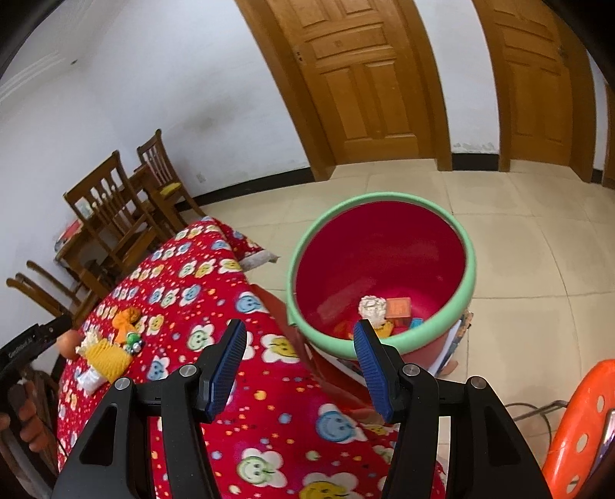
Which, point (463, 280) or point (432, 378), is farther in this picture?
point (463, 280)

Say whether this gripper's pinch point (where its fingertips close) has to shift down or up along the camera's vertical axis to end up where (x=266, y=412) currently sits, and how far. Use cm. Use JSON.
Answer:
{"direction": "down", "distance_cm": 8.0}

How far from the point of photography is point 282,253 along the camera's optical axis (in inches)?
49.52

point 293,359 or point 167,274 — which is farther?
point 167,274

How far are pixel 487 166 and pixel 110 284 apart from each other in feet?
8.253

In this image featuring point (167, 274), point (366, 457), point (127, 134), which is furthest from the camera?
point (127, 134)

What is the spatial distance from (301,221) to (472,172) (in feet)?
3.827

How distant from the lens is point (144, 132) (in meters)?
1.737

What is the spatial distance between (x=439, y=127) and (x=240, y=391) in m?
1.545

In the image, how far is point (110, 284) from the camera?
1.145 meters

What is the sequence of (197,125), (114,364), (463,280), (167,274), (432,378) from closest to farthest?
(432,378)
(463,280)
(114,364)
(167,274)
(197,125)

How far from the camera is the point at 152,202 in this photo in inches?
52.13

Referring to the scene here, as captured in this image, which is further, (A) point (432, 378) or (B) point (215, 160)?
(B) point (215, 160)

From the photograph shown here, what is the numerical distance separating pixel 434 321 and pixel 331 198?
1.369m

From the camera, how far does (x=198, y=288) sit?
12.15 inches

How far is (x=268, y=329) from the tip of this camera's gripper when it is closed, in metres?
0.102

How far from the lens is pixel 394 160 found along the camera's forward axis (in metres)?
1.559

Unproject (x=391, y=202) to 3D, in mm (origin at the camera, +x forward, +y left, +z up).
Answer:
(334, -134, 91)

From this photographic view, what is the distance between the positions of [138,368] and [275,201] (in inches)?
62.51

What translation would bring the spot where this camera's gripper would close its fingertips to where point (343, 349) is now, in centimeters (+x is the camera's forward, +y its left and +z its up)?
(8.1, -3.8, -4.5)

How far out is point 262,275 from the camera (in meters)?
1.188

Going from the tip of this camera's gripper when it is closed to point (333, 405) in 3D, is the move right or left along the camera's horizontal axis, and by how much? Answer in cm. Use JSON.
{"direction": "right", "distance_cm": 2.3}

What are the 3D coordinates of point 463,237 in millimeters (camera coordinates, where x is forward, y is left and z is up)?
(228, -187, 30)

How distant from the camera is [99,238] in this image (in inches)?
36.09

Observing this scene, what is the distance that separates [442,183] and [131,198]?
6.034 feet

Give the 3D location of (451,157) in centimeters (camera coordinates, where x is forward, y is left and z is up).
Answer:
(117.0, -94.0, 66.0)

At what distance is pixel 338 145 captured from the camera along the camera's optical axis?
64.72 inches
